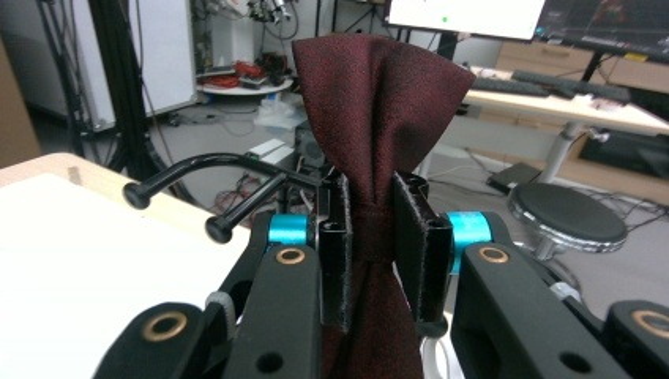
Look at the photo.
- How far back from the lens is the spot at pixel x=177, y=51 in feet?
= 7.0
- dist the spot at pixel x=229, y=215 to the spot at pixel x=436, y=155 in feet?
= 7.4
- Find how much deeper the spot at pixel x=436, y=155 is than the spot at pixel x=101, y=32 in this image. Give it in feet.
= 4.0
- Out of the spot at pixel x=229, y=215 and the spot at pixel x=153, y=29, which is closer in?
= spot at pixel x=229, y=215
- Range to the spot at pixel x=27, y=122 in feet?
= 5.1
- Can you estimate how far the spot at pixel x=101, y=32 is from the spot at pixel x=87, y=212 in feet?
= 3.1
